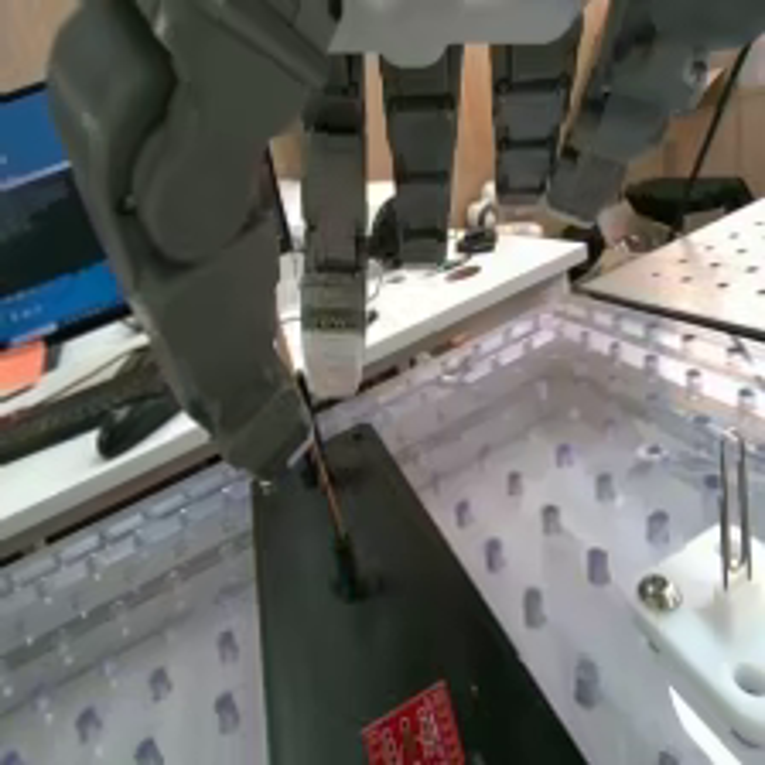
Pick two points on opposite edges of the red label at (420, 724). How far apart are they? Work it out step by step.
Actual size ≈ 1.9 cm
Edges: (367, 724), (455, 724)
Size in pixels = 455 - 367 = 88 px
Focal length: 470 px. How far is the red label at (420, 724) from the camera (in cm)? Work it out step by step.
Distance from the camera = focal length × actual size / size in pixels = 470 × 1.9 / 88 = 10.1 cm
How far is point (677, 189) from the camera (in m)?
2.09
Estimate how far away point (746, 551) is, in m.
0.12
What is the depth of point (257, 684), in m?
0.15
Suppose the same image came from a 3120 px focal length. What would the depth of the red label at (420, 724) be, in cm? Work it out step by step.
Distance from the camera = focal length × actual size / size in pixels = 3120 × 1.9 / 88 = 67.4 cm
